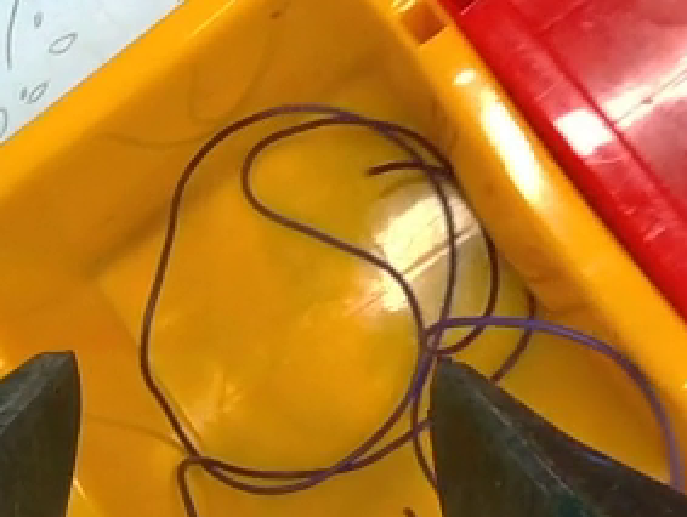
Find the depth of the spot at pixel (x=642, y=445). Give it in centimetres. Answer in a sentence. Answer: Relative to the camera, the spot at pixel (x=642, y=445) sits at a depth of 24.2 cm.
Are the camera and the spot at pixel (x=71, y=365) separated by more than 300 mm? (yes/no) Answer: no
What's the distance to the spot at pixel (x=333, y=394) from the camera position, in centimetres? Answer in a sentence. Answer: The camera is separated from the spot at pixel (x=333, y=394) by 25.6 cm.
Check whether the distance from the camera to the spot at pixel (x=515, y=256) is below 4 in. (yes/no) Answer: no
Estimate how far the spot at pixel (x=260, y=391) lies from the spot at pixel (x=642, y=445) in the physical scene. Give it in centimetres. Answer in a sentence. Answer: The direct distance between the spot at pixel (x=642, y=445) and the spot at pixel (x=260, y=391) works out to 9.8 cm.
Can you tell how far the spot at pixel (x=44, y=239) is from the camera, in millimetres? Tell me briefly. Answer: The depth of the spot at pixel (x=44, y=239) is 218 mm.
